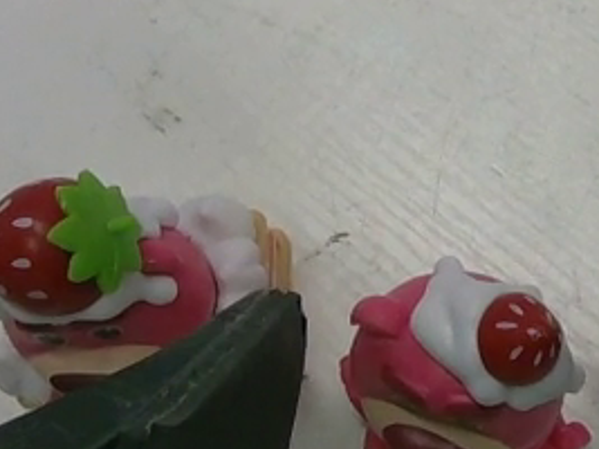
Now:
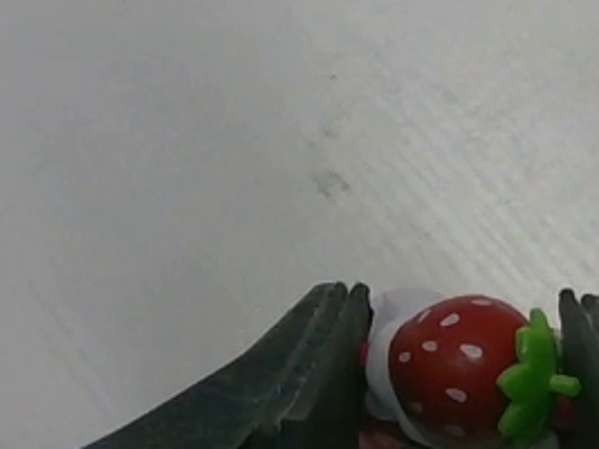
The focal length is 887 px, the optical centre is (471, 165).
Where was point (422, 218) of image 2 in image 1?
[255, 136]
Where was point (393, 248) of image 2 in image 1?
[230, 168]
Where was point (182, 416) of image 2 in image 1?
on the gripper
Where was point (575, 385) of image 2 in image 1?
on the gripper
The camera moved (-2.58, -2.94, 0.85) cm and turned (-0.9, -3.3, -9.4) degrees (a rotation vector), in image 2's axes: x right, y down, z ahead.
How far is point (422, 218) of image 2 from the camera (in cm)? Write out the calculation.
Same point in image 1: (255, 136)
Lens distortion: small
With the camera's turn undone = (255, 136) rotated by (0.9, 3.3, 9.4) degrees = (317, 92)
Disparity in y = 92 - 218 = -126 px
Pixels from centre = 92 - 165 = -73 px
Depth = (focal length * move down - pixels from centre * move ahead) / disparity = (887 * (-2.94) - (-73) * 0.85) / (-126) = (-2607.78 - (-62.05)) / (-126) = -2545.73 / (-126) = 20.2 cm
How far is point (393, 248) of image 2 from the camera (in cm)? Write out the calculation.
Same point in image 1: (230, 168)
Lens distortion: small
With the camera's turn undone = (230, 168) rotated by (0.9, 3.3, 9.4) degrees = (288, 119)
Disparity in y = 119 - 248 = -129 px
Pixels from centre = 119 - 165 = -46 px
Depth = (focal length * move down - pixels from centre * move ahead) / disparity = (887 * (-2.94) - (-46) * 0.85) / (-129) = (-2607.78 - (-39.1)) / (-129) = -2568.68 / (-129) = 19.9 cm
